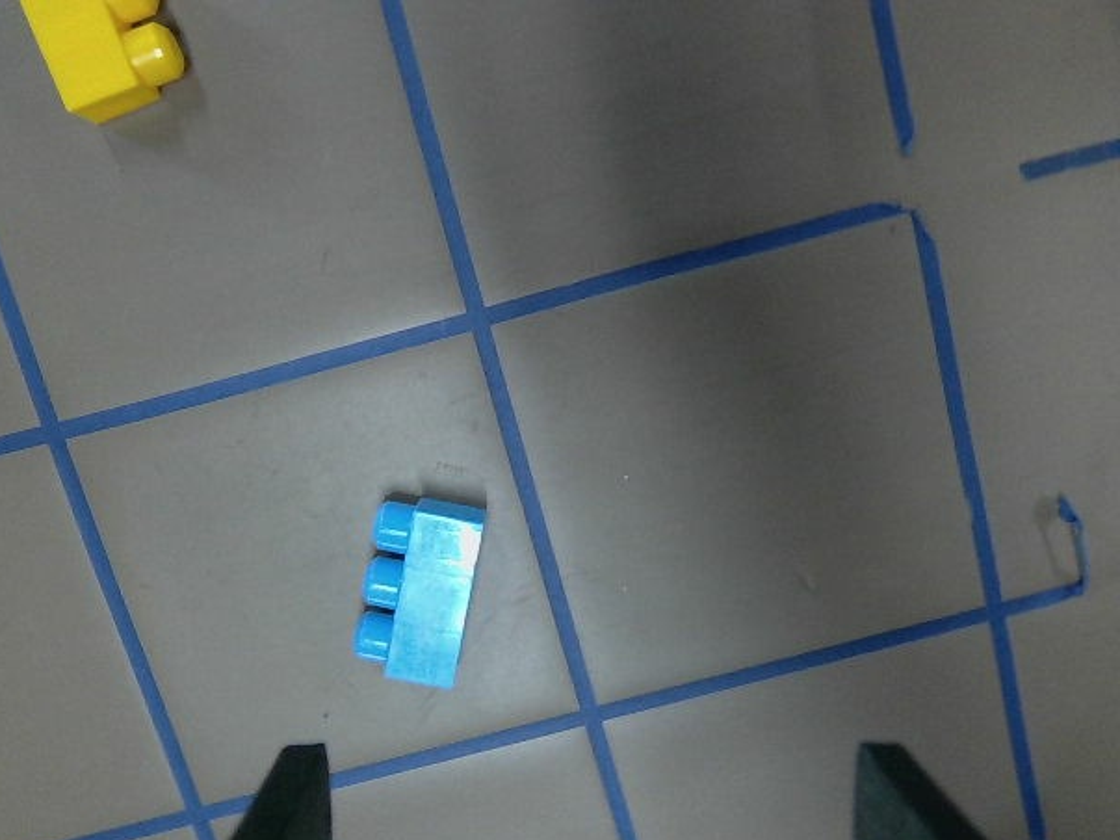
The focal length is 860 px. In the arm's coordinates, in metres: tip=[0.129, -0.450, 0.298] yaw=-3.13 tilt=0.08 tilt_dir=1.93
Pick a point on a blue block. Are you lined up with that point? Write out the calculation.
Blue block: at (420, 590)
Where the gripper would land: (537, 452)
Offset right in the picture: about -0.063 m
Offset up in the picture: about -0.068 m
Picture right, in the arm's axes = (cos(yaw), sin(yaw)) = (cos(-3.13), sin(-3.13)) = (-1.000, -0.012)
Picture up, in the arm's axes = (-sin(yaw), cos(yaw)) = (0.012, -1.000)
Move = offset right * picture right + offset up * picture up = -0.063 * (-1.000, -0.012) + (-0.068) * (0.012, -1.000) = (0.062, 0.069) m
Target = tip + move = (0.129, -0.450) + (0.062, 0.069) = (0.191, -0.381) m
Distance to move = sqrt(0.062^2 + 0.069^2) = 0.093 m
Lined up (within 0.02 m)? 0.093 >= 0.02, so no
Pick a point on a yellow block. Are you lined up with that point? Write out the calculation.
Yellow block: at (110, 64)
Where the gripper would land: (537, 452)
Offset right in the picture: about -0.196 m
Offset up in the picture: about 0.190 m
Picture right, in the arm's axes = (cos(yaw), sin(yaw)) = (cos(-3.13), sin(-3.13)) = (-1.000, -0.012)
Picture up, in the arm's axes = (-sin(yaw), cos(yaw)) = (0.012, -1.000)
Move = offset right * picture right + offset up * picture up = -0.196 * (-1.000, -0.012) + 0.190 * (0.012, -1.000) = (0.198, -0.188) m
Target = tip + move = (0.129, -0.450) + (0.198, -0.188) = (0.327, -0.638) m
Distance to move = sqrt(0.198^2 + (-0.188)^2) = 0.273 m
Lined up (within 0.02 m)? 0.273 >= 0.02, so no
